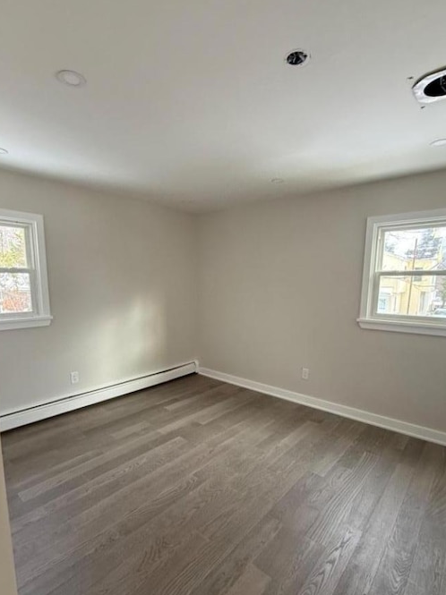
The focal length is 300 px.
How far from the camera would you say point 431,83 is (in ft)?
5.46

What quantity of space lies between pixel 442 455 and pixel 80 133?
12.5 feet

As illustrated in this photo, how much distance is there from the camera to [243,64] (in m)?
1.54

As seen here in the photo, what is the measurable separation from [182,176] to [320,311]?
6.78ft

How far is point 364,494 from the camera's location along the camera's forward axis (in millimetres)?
2033

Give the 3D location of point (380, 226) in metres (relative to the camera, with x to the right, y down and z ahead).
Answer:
(1.56, -0.67, 3.16)

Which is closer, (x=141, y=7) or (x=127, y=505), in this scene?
(x=141, y=7)

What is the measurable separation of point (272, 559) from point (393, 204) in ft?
10.2

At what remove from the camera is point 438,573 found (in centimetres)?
145

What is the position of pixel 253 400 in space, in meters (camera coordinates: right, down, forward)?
(0.38, 1.33, 3.72)

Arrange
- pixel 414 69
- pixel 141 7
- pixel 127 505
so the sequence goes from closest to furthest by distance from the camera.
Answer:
1. pixel 141 7
2. pixel 414 69
3. pixel 127 505

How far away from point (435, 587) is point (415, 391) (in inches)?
70.7

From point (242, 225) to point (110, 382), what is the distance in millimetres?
2682

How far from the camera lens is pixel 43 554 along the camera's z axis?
1.49 meters

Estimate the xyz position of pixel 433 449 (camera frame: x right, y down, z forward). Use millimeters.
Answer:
(1895, 1394, 2635)

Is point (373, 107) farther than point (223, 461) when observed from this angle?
No

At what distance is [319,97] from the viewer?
70.3 inches

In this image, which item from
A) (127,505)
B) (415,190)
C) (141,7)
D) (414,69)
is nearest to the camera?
(141,7)

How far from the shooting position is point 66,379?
10.9ft

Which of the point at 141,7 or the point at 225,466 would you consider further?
the point at 225,466

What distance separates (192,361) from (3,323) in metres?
2.63

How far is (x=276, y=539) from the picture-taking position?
163 centimetres

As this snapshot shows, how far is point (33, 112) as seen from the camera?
1909mm
